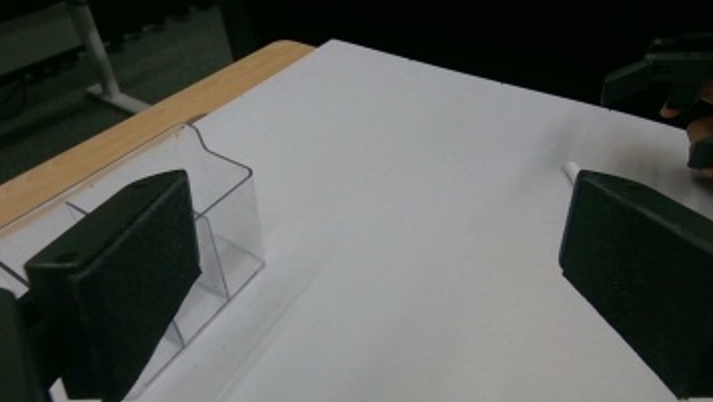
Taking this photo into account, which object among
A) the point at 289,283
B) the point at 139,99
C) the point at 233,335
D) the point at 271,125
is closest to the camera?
the point at 233,335

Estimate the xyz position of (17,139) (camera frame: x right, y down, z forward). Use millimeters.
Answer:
(-1356, -248, 1703)

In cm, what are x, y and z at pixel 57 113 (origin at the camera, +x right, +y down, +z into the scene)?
(-129.9, -38.3, 185.7)

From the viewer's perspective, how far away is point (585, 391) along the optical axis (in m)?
0.259

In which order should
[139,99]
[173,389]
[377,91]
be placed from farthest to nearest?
1. [139,99]
2. [377,91]
3. [173,389]

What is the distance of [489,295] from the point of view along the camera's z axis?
312mm

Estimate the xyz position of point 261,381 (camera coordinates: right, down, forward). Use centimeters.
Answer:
(-5.8, 10.9, 25.9)

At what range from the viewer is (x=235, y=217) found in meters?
0.269

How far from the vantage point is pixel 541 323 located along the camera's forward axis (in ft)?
0.966

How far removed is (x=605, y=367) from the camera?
0.890 ft

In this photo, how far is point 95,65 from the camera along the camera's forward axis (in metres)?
1.755

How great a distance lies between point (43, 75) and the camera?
2114 millimetres

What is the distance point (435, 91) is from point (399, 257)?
0.282 m

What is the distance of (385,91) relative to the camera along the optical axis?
541 millimetres

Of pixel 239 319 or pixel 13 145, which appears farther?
pixel 13 145

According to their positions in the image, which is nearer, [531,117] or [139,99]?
[531,117]

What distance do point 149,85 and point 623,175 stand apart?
82.72 inches

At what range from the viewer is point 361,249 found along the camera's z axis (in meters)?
0.342

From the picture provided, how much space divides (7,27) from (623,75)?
1862mm

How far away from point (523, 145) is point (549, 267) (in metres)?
0.169

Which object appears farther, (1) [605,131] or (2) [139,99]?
(2) [139,99]

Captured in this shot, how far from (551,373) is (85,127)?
6.564 feet

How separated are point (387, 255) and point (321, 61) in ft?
1.188
